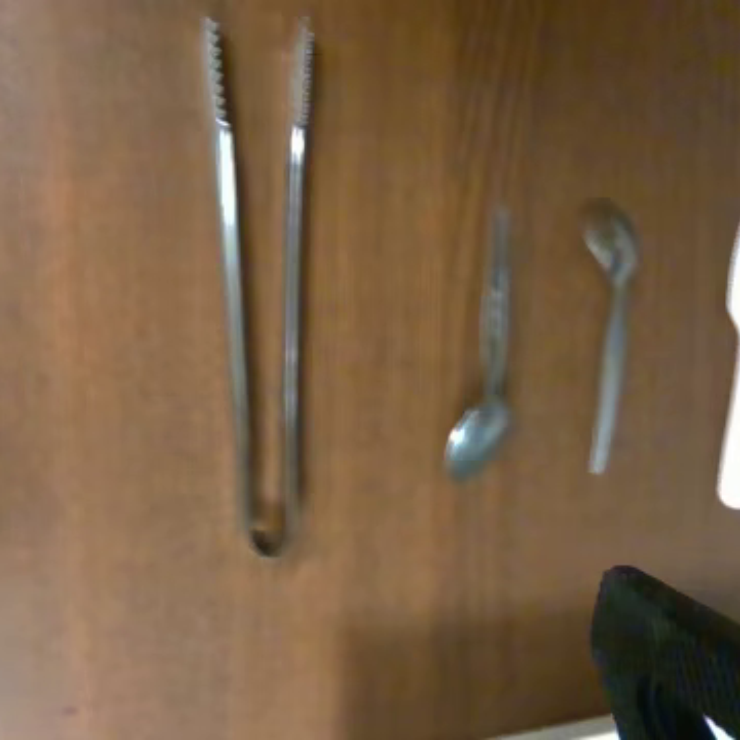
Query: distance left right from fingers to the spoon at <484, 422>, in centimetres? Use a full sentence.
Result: To line the gripper up with the spoon at <484, 422>, it needs to move 9.3 centimetres right.
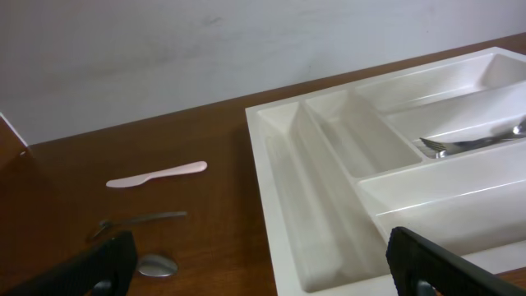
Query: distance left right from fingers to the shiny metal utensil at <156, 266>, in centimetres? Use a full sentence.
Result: To line the gripper up with the shiny metal utensil at <156, 266>, it needs to move 11.3 centimetres left.
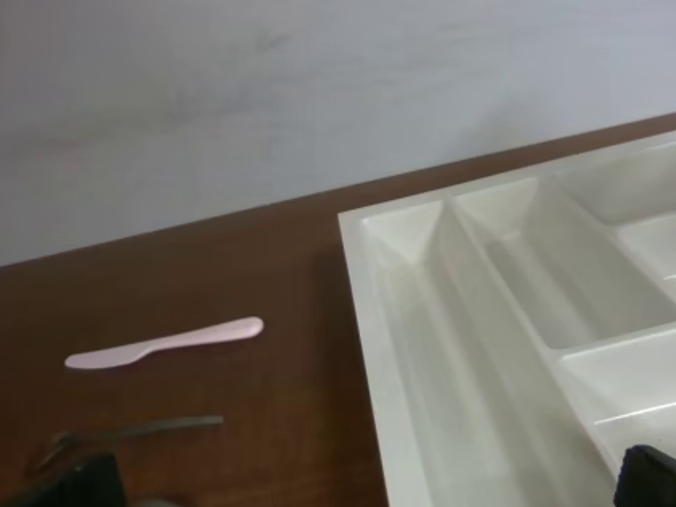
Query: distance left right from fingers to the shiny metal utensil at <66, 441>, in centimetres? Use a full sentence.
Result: To line the gripper up with the shiny metal utensil at <66, 441>, it needs to move 21.1 centimetres left.
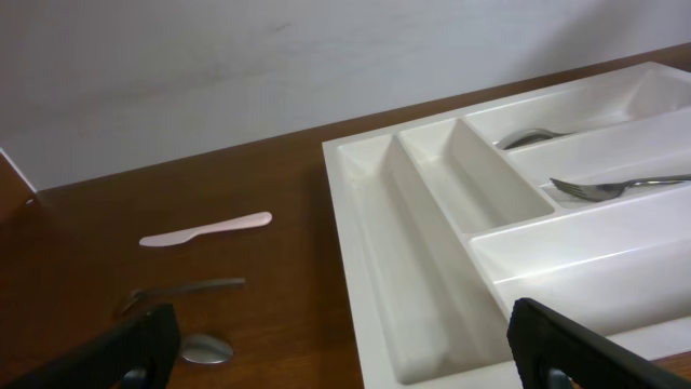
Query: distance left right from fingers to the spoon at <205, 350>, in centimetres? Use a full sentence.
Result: To line the gripper up with the spoon at <205, 350>, it needs to move 11.3 centimetres left.
